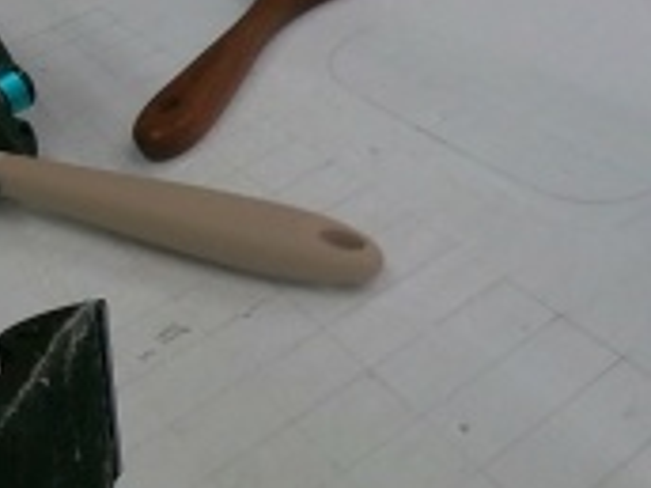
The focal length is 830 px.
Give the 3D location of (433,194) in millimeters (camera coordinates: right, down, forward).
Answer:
(33, -15, 256)

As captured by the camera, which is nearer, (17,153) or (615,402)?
(615,402)

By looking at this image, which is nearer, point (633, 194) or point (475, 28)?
point (633, 194)

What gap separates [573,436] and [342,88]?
0.554 ft

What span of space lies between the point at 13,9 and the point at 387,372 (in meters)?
0.297

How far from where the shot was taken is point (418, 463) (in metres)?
0.183

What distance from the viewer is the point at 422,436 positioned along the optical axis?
18.9cm

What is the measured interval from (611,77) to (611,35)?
0.029 metres

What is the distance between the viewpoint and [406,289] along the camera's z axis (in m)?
0.226

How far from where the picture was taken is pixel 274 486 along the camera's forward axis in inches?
7.21

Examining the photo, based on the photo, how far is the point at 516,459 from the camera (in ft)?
0.594

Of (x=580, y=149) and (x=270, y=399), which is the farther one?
(x=580, y=149)

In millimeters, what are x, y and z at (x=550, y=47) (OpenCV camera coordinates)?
(83, -72, 313)

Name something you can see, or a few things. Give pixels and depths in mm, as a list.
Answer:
- pale spoon (206, 228): 235 mm

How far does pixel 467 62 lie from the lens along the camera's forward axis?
1.026 ft

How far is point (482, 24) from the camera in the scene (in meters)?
0.333

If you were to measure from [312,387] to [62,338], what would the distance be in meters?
0.118

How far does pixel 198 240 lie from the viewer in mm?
237
